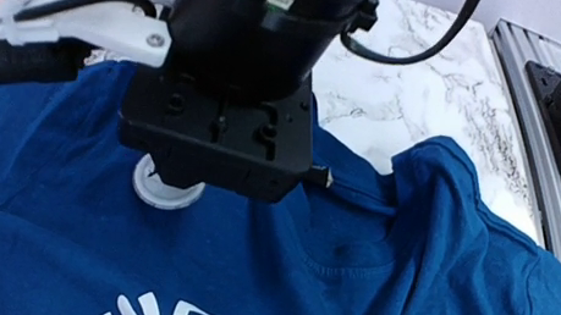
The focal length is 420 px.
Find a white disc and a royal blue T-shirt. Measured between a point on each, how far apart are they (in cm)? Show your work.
White disc: pixel (160, 199), depth: about 21.9 cm
Royal blue T-shirt: pixel (65, 294), depth: about 19.4 cm
Offset across the image: about 7.0 cm
Depth offset = 21.9 - 19.4 = 2.5 cm
Distance = sqrt(offset across the image^2 + depth offset^2) = sqrt(7.0^2 + 2.5^2) = 7.4 cm
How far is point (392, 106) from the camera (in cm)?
33.1
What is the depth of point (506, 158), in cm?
31.8
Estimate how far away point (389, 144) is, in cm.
30.3
